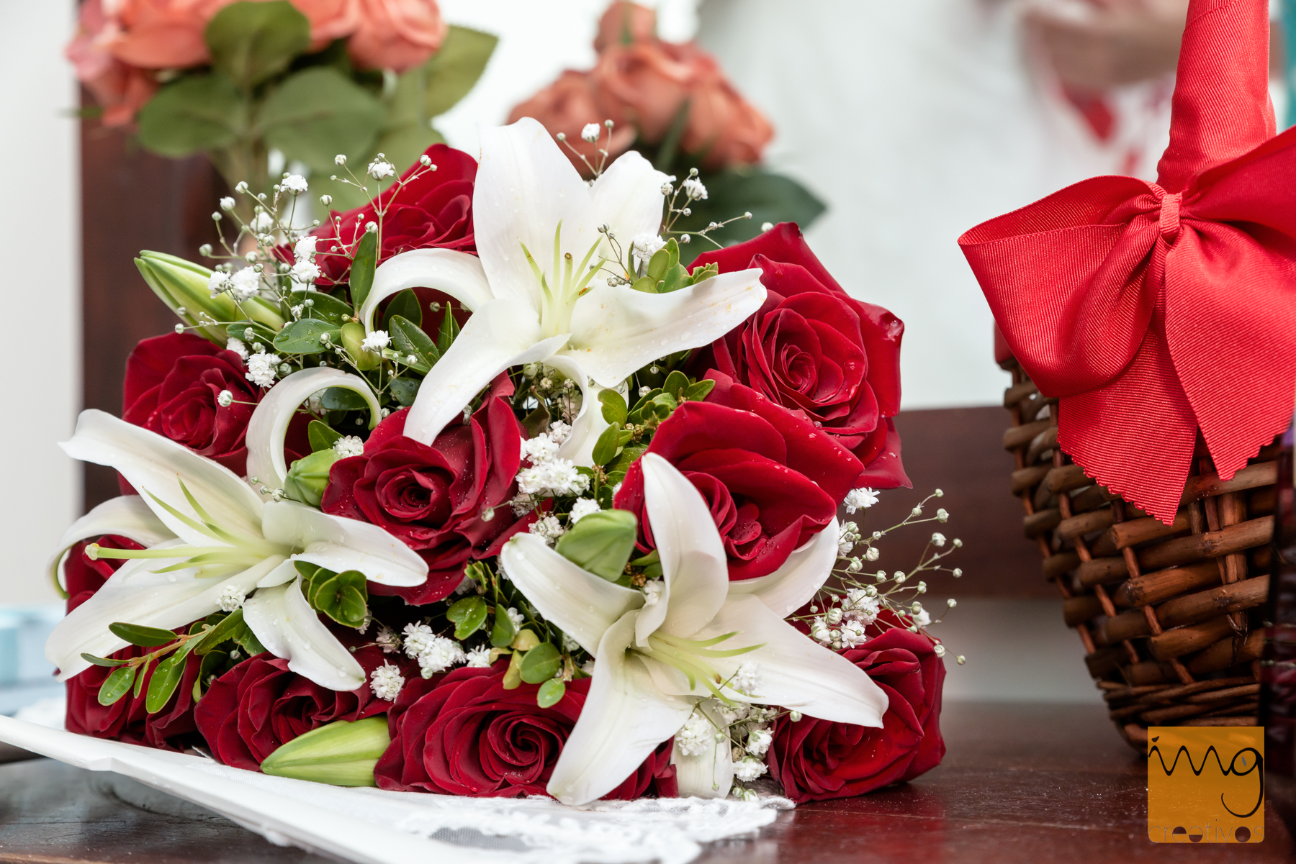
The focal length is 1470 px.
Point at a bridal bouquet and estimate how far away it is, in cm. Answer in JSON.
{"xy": [507, 501], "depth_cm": 48.4}
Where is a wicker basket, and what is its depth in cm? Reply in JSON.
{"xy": [1153, 575], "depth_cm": 52.7}
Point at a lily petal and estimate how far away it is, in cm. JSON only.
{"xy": [139, 608], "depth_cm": 51.2}
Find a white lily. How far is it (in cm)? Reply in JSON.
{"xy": [554, 285], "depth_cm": 51.2}
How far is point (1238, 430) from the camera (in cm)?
49.2
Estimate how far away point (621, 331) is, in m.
0.506
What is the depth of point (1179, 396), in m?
0.506
